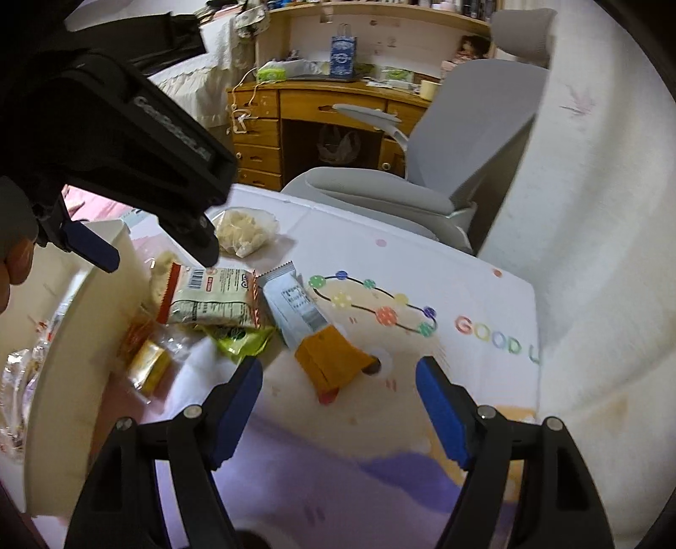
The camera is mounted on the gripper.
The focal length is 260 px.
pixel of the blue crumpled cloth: not in this picture
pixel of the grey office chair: (423, 168)
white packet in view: yes
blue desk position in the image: not found
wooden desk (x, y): (317, 118)
